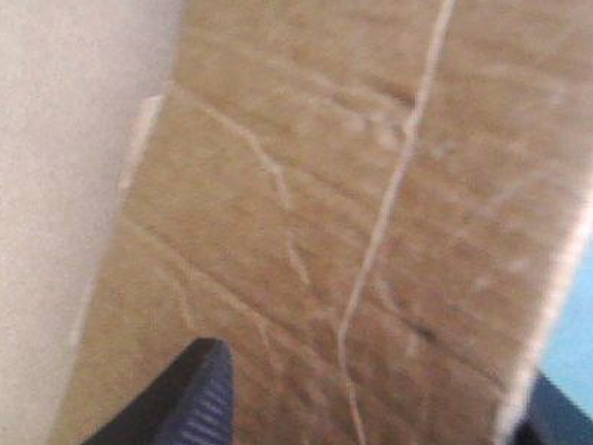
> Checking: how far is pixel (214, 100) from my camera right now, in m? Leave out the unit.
0.143
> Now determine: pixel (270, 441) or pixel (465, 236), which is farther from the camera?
pixel (270, 441)
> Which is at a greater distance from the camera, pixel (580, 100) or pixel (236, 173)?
pixel (236, 173)
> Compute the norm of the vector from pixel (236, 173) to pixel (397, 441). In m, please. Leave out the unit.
0.057
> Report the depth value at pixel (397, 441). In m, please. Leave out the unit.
0.112
